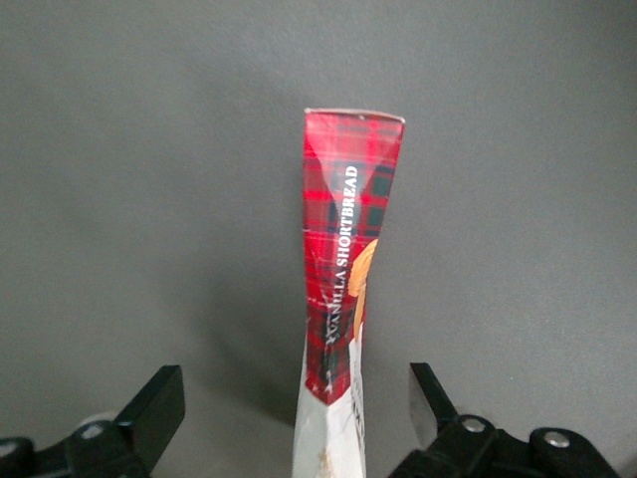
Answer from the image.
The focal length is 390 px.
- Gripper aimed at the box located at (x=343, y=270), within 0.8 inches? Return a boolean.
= False
